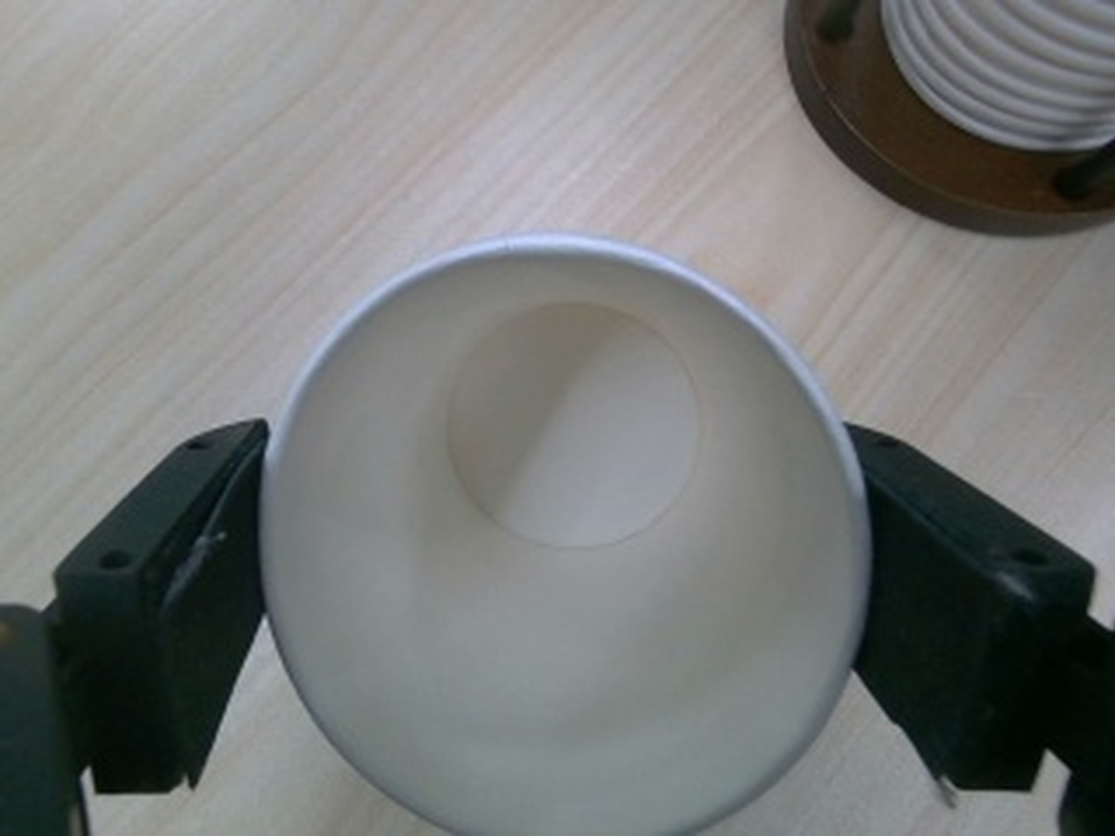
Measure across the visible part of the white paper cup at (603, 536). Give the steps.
Physical size ≈ 6.7 cm
Opposite edges: (263, 536), (865, 536)
Apparent size = 865 - 263 = 602 px
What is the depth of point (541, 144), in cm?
19.0
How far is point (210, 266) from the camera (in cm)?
18.8
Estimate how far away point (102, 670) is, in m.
0.067
